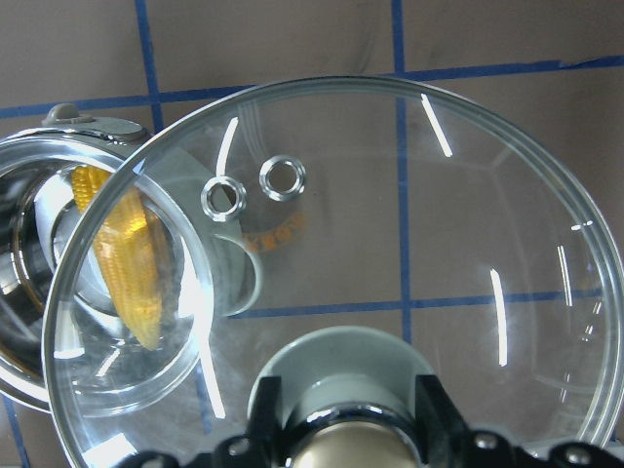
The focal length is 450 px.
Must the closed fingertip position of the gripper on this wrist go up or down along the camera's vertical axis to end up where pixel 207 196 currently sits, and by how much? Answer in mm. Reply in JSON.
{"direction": "up", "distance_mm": 76}

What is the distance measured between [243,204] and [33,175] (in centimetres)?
25.4

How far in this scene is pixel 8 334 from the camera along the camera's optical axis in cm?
39.9

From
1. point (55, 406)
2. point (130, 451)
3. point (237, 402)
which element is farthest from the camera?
point (237, 402)

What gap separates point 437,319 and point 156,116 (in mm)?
359

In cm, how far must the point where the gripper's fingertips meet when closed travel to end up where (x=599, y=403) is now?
11.5

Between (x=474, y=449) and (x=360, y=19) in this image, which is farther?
(x=360, y=19)

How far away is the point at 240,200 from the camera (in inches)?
9.00

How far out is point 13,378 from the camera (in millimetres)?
389

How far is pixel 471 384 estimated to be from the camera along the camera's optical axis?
483 millimetres

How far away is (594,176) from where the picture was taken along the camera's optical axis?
0.45 metres

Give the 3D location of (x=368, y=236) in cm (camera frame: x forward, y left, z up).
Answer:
(45.9, -5.1, -0.6)

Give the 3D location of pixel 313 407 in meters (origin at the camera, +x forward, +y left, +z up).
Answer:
(0.133, 0.001, -0.052)

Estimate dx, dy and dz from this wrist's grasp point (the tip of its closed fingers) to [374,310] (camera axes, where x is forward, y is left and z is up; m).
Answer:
(0.335, -0.052, -0.027)

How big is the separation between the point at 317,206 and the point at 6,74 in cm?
33.8

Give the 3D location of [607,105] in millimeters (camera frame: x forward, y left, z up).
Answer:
(435, -282, 122)

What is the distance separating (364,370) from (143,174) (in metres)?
0.12

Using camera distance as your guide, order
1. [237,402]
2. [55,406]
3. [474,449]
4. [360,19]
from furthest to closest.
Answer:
[360,19], [237,402], [55,406], [474,449]

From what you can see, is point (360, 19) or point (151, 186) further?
point (360, 19)

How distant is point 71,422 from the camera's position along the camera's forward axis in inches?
7.30

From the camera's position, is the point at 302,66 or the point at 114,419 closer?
the point at 114,419

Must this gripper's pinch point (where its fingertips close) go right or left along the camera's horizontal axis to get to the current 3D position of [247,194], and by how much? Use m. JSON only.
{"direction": "left", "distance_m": 0.047}

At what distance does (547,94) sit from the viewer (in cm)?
43.5

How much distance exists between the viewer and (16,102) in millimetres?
454

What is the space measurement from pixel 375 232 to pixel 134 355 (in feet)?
0.94

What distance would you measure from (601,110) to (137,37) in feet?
1.49

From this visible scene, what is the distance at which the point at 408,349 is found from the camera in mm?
152
